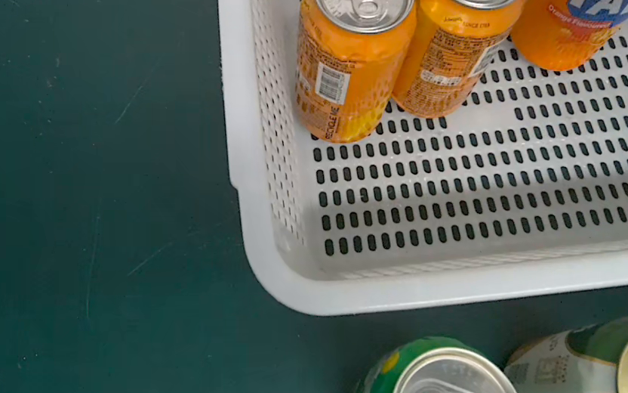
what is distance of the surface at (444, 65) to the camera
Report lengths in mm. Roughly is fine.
306 millimeters
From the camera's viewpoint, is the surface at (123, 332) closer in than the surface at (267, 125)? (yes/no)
No
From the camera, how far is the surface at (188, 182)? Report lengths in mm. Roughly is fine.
355 millimeters
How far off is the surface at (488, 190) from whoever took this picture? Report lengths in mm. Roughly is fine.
360 millimeters
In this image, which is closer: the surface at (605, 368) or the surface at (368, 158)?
The surface at (605, 368)
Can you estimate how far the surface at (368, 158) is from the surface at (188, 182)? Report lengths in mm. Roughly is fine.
129 millimeters
